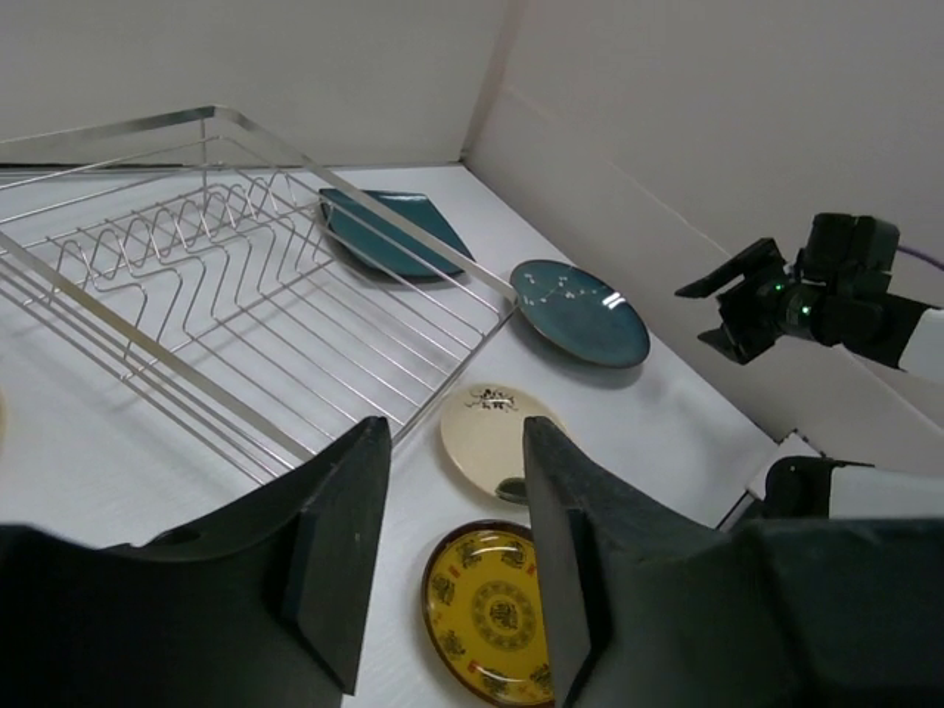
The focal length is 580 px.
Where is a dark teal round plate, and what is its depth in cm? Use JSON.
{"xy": [565, 301], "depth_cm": 80.5}
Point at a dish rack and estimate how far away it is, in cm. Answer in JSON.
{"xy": [179, 257], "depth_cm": 60.1}
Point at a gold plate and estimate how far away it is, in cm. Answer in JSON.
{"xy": [483, 618], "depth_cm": 43.8}
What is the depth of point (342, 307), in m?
0.645
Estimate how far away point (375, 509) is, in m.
0.125
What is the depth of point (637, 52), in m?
0.802
